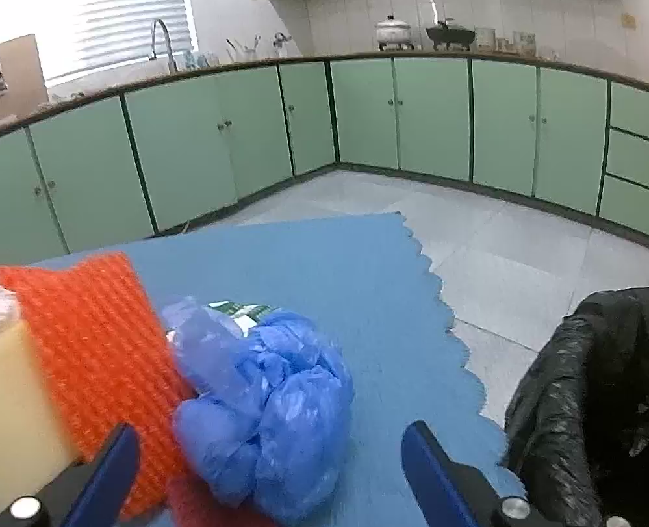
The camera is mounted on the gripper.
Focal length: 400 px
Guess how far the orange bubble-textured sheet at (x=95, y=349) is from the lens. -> 16.0 centimeters
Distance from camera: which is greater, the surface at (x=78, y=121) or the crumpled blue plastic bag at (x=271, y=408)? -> the surface at (x=78, y=121)
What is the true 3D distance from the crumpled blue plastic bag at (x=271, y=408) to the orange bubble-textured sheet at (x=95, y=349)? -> 8.8 centimeters
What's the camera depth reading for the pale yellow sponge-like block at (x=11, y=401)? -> 13.9 centimeters
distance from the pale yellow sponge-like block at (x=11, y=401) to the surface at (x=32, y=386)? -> 1.4 centimeters
